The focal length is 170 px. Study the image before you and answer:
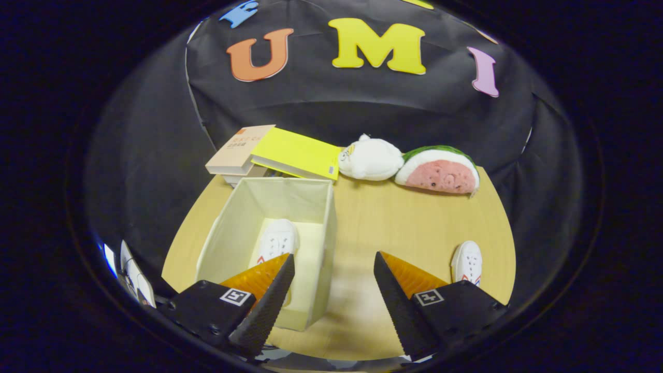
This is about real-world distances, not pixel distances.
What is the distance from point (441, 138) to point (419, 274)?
742 millimetres

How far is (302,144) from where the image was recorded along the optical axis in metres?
0.508

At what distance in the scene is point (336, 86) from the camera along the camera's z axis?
1.664ft

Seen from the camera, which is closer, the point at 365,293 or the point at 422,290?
the point at 422,290

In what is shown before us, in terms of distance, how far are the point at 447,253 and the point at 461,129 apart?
62.3cm

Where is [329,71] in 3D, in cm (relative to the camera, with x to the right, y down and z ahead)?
(-2.5, -50.7, 45.6)

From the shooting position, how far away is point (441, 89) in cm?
43.2

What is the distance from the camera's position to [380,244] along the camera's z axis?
0.352 metres

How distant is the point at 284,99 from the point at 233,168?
39.9 centimetres

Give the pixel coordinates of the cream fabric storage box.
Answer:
[319,266]

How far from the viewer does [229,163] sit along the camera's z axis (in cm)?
40.0

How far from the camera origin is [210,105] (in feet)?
1.727

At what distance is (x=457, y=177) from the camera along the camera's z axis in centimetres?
38.7

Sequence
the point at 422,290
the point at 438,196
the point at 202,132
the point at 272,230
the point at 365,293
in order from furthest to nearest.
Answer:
the point at 202,132, the point at 438,196, the point at 272,230, the point at 365,293, the point at 422,290

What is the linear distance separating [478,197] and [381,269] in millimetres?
566

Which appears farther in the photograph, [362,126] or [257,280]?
[362,126]

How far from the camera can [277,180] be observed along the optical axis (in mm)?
308

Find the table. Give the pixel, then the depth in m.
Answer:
(393, 223), 0.394 m

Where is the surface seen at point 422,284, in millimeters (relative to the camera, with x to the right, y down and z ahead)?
(57, 70, 82)
